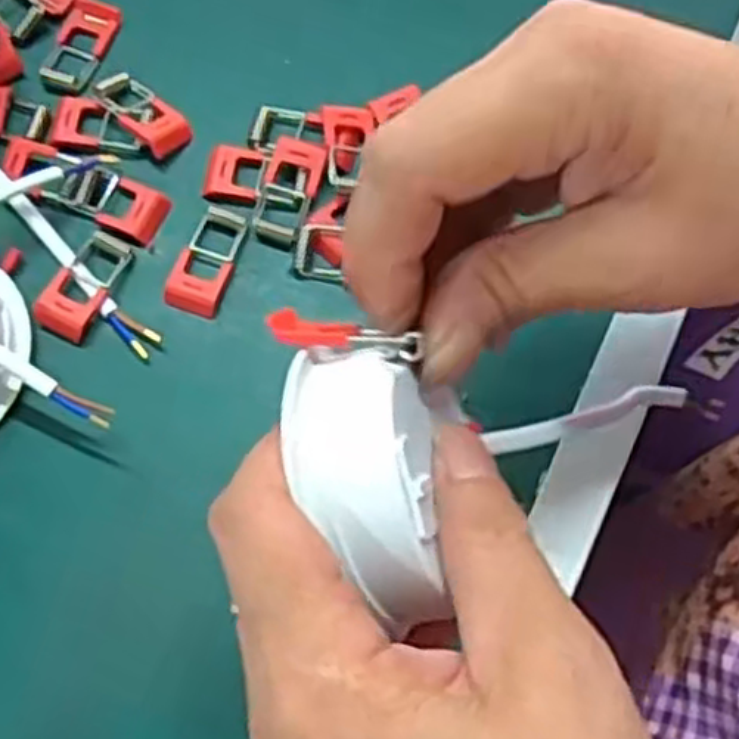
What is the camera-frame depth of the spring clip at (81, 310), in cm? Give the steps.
Opposite edges: (111, 236), (51, 334)
Actual size parallel to the image plane ≈ 3.8 cm
Apparent size = √((111 - 51)² + (334 - 236)²) = 115 px
Focal length ≈ 1010 px
Depth = focal length × actual size / apparent size = 1010 × 3.8 / 115 = 33.4 cm
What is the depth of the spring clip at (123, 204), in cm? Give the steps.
Opposite edges: (69, 180), (161, 226)
Actual size parallel to the image plane ≈ 3.5 cm
Apparent size = √((161 - 69)² + (226 - 180)²) = 103 px
Depth = focal length × actual size / apparent size = 1010 × 3.5 / 103 = 34.3 cm
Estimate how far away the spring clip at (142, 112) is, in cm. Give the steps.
Opposite edges: (110, 76), (179, 151)
Actual size parallel to the image plane ≈ 3.5 cm
Apparent size = √((179 - 110)² + (151 - 76)²) = 102 px
Depth = focal length × actual size / apparent size = 1010 × 3.5 / 102 = 34.7 cm
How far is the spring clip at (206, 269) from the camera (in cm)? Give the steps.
Opposite edges: (227, 209), (184, 311)
Actual size parallel to the image plane ≈ 3.7 cm
Apparent size = √((227 - 184)² + (311 - 209)²) = 111 px
Depth = focal length × actual size / apparent size = 1010 × 3.7 / 111 = 33.7 cm
